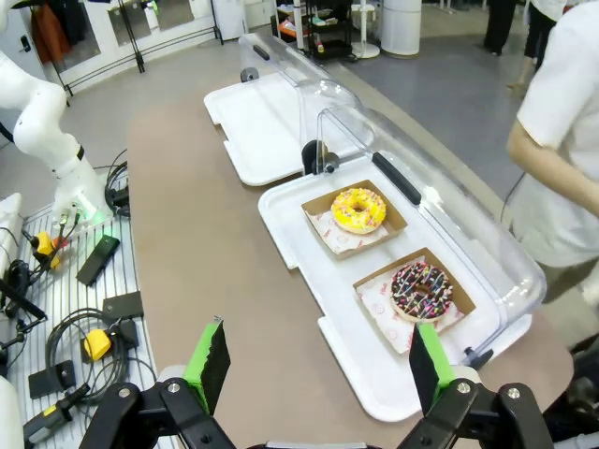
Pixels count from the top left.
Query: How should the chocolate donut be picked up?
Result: Grip it gently by its sides so the icing and sprinkles aren't damaged.
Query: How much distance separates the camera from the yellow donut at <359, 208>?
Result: about 0.59 m
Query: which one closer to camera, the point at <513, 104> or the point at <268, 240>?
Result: the point at <268, 240>
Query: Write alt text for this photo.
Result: A robot gripper faces a table with two decorated donuts in open boxes on a white tray with a clear lid.
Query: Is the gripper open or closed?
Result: It is open.
